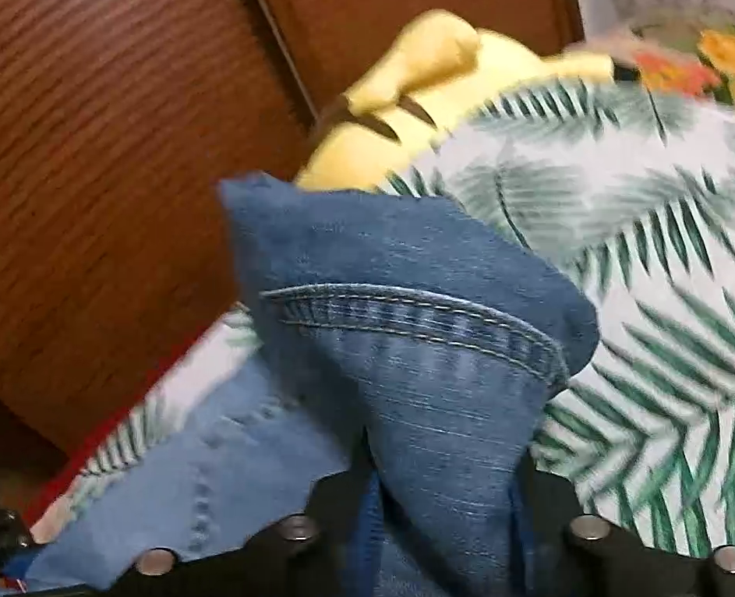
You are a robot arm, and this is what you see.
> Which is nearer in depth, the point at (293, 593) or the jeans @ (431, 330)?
The closer one is the point at (293, 593).
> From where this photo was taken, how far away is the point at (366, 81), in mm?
514 mm from the camera.
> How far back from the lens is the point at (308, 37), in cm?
Around 63.2 cm.
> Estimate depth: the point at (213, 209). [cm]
The camera is 69.3 cm from the point at (213, 209).
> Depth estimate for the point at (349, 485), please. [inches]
Approximately 3.6 in.
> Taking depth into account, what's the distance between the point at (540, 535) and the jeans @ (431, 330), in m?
I get 0.048 m.
